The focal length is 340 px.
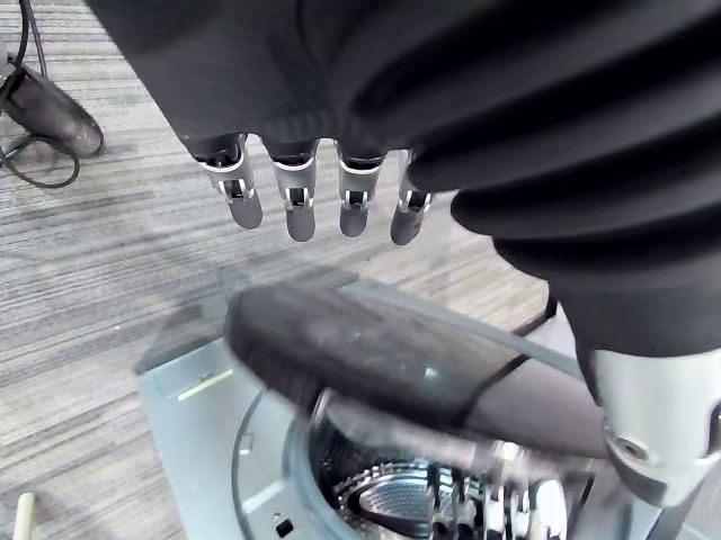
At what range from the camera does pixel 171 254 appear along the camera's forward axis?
22.59 inches

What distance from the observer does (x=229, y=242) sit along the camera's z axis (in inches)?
24.28

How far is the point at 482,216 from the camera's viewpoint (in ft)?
0.224

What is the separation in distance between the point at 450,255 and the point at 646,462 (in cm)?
83.9

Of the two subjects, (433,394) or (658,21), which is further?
(433,394)

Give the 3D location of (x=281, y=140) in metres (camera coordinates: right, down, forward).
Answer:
(-0.023, -0.036, 0.088)

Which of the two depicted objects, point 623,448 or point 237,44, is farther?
point 623,448

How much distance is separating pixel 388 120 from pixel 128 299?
25.08 inches

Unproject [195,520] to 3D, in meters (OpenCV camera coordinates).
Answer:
(-0.168, 0.231, 0.328)

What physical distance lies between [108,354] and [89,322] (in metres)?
0.062

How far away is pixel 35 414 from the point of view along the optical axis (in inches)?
20.78

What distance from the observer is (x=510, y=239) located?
68 millimetres

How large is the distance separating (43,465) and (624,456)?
2.618 feet

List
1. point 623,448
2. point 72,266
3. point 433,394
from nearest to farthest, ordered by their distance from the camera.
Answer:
point 623,448
point 433,394
point 72,266

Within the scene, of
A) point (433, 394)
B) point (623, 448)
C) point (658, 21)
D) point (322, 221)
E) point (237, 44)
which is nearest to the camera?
point (658, 21)

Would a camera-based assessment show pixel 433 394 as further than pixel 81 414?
No

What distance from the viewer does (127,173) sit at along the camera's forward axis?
51.6 cm

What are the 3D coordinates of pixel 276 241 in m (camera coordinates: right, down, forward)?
(-0.182, -0.077, 0.662)

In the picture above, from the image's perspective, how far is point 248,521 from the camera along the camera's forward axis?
319 millimetres

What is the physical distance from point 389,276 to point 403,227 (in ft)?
2.100

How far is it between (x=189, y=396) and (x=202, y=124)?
0.503 meters

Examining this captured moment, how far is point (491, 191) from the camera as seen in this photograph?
64mm

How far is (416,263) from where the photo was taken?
866 millimetres
